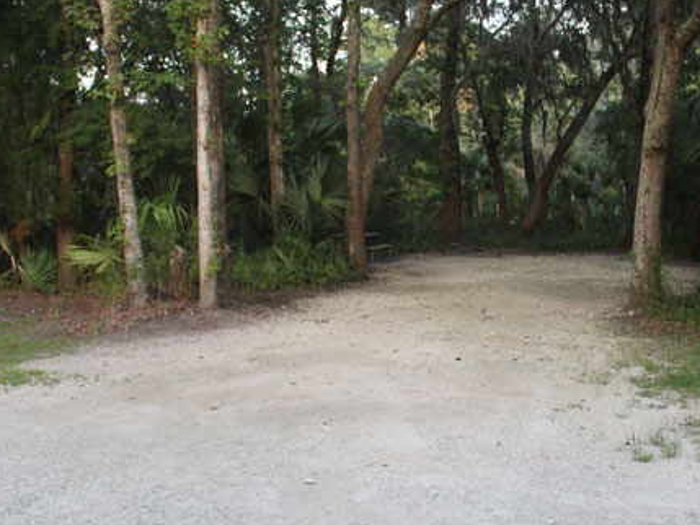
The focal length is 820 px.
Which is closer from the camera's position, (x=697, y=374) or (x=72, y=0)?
(x=697, y=374)

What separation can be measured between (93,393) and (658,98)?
6.98 m

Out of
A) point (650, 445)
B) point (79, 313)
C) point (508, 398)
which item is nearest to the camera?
point (650, 445)

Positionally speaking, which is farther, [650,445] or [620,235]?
[620,235]

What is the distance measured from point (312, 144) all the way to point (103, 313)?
7731 millimetres

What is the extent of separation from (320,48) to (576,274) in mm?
9772

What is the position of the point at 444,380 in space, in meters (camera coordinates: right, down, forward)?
(0.79, 0.99, 6.79)

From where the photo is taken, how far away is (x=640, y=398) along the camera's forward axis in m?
5.99

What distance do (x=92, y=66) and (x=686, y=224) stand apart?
42.8 feet

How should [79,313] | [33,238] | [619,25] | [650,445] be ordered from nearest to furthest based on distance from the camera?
[650,445] → [79,313] → [33,238] → [619,25]

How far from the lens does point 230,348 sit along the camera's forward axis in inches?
330

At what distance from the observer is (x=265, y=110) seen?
15.9 meters

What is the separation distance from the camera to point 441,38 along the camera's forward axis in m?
19.5

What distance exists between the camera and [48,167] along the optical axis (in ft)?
41.2

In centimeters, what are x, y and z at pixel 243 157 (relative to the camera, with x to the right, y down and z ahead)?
(-186, -187, 1499)

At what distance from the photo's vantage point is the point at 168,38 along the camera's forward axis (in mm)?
13928

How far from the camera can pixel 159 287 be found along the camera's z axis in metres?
10.6

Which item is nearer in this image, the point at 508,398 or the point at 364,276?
the point at 508,398

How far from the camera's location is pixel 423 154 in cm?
2268

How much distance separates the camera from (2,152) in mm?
12455

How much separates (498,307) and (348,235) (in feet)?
13.4

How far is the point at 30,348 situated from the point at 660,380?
5.91 m

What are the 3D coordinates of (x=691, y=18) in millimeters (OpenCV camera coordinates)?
(3892, -2793, 9115)
